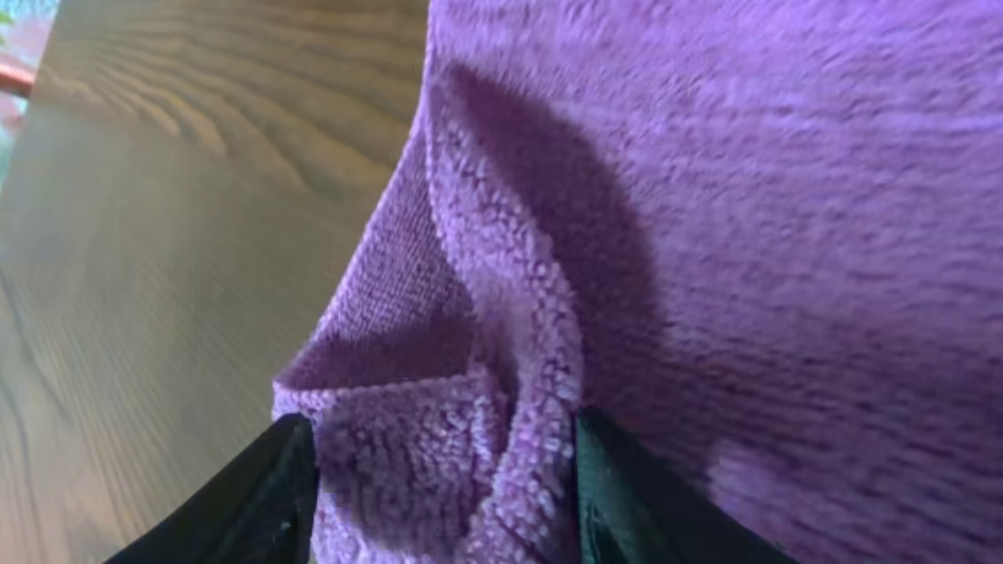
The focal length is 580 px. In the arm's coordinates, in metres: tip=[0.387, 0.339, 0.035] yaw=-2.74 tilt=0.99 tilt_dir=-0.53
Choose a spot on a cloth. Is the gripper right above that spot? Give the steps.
Cloth: at (681, 242)
Spot straight below the gripper: (446, 452)
Gap right in the image ≈ 0.035 m
Gap up in the image ≈ 0.036 m
Image right, in the arm's axes = (cos(yaw), sin(yaw)) = (cos(-2.74), sin(-2.74)) = (-0.920, -0.391)
Image up, in the arm's axes = (-sin(yaw), cos(yaw)) = (0.391, -0.920)
Move = gap right × image right + gap up × image up = 0.035 × (-0.920, -0.391) + 0.036 × (0.391, -0.920) = (-0.018, -0.047) m
Target = tip + move = (0.387, 0.339) + (-0.018, -0.047) = (0.369, 0.292) m
Distance to move = √((-0.018)² + (-0.047)²) = 0.050 m
Lined up (within 0.02 m)? 0.050 ≥ 0.02, so no
